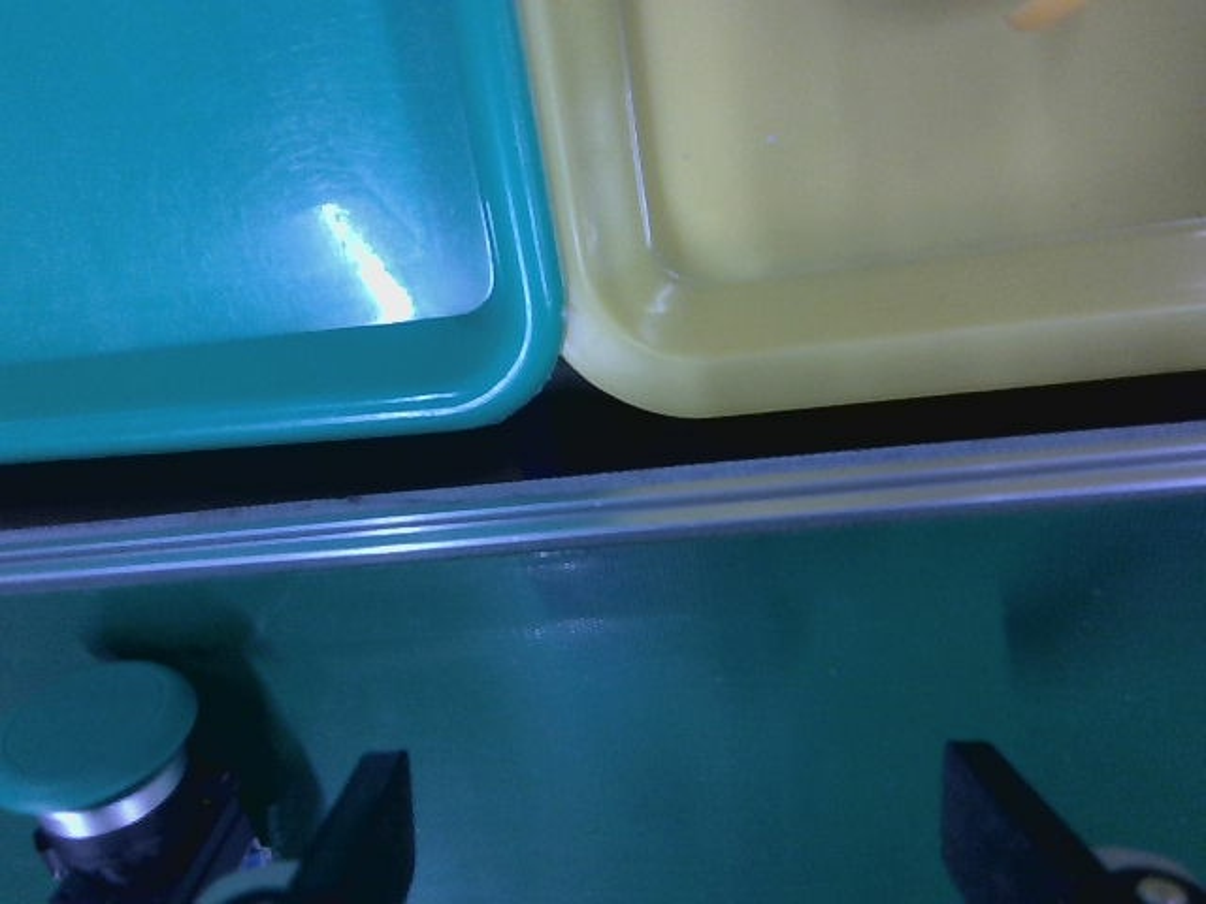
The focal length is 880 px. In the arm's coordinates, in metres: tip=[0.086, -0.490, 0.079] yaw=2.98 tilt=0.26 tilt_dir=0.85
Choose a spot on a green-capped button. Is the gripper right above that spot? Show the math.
Green-capped button: pixel (106, 726)
Going straight down, the gripper lands at: (677, 707)
Gap right in the image: about -0.129 m
Gap up in the image: about -0.014 m
Image right, in the arm's axes = (cos(yaw), sin(yaw)) = (cos(2.98), sin(2.98)) = (-0.987, 0.161)
Image up, in the arm's axes = (-sin(yaw), cos(yaw)) = (-0.161, -0.987)
Move = gap right * image right + gap up * image up = -0.129 * (-0.987, 0.161) + (-0.014) * (-0.161, -0.987) = (0.130, -0.007) m
Goal = tip + move = (0.086, -0.490) + (0.130, -0.007) = (0.216, -0.497) m
Distance to move = sqrt(0.130^2 + (-0.007)^2) = 0.130 m
Lined up (within 0.02 m)? 0.130 >= 0.02, so no
